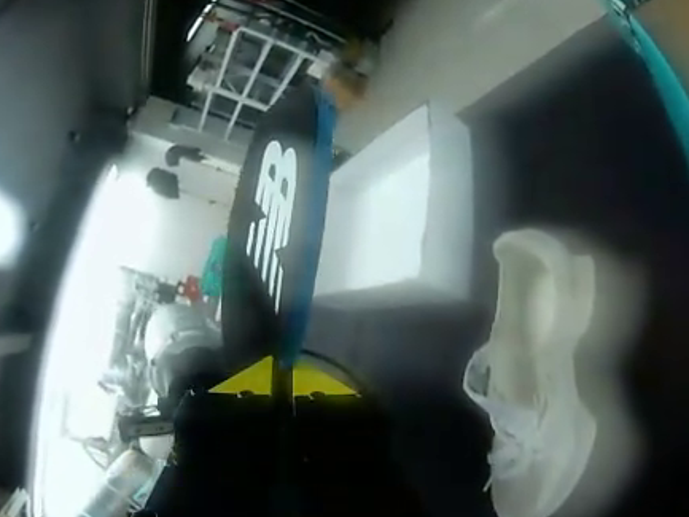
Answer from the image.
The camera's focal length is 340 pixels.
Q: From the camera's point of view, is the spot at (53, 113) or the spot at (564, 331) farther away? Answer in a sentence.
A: Measured from the camera, the farther of the spot at (564, 331) and the spot at (53, 113) is the spot at (53, 113).
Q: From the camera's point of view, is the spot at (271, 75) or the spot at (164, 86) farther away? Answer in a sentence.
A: Measured from the camera, the farther of the spot at (164, 86) and the spot at (271, 75) is the spot at (164, 86).
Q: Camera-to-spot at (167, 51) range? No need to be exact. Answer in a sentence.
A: The range from the camera to the spot at (167, 51) is 3.8 metres.
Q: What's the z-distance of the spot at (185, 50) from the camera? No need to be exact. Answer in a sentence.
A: The estimated depth of the spot at (185, 50) from the camera is 3.8 metres.
